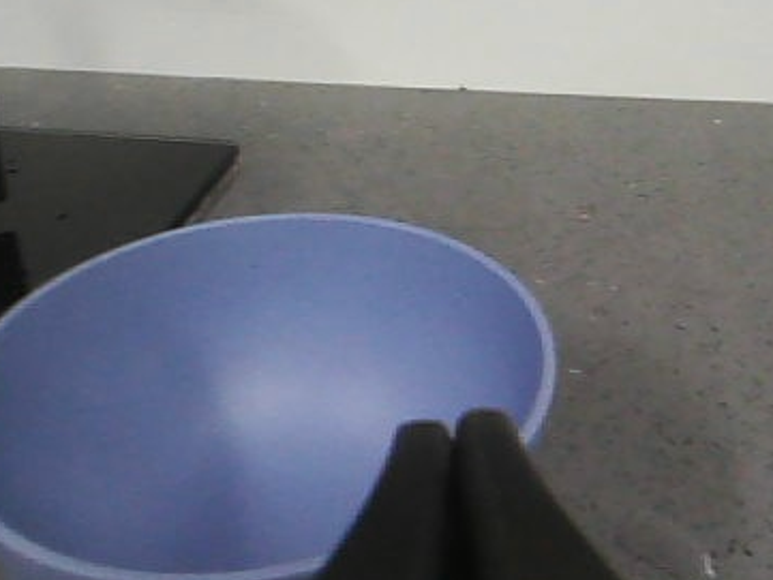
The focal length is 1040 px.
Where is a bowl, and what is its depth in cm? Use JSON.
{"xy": [165, 433], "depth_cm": 31.0}
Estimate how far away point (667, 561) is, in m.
0.298
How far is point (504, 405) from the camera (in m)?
0.288
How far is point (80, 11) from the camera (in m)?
0.639
